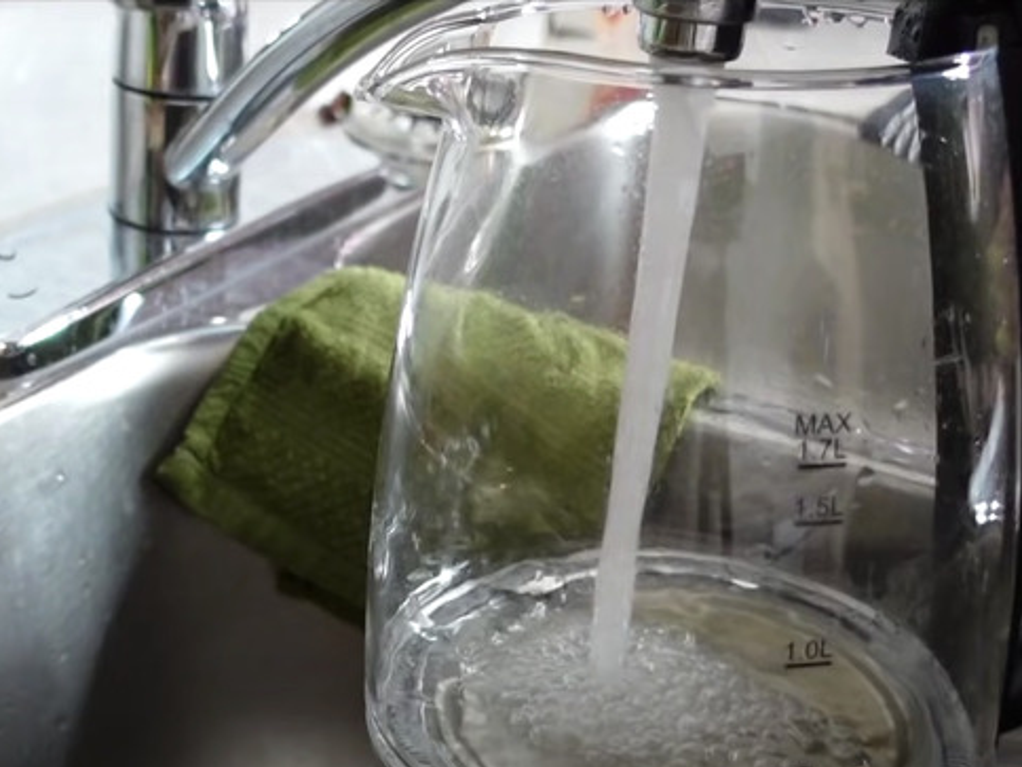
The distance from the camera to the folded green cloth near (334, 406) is 72 centimeters.
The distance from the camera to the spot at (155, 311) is 75 centimeters.
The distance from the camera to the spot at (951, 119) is 59 centimeters.
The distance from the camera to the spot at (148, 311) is 75 centimeters.
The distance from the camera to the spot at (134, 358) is 73 centimeters.
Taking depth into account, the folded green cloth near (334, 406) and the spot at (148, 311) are 7 centimeters apart.
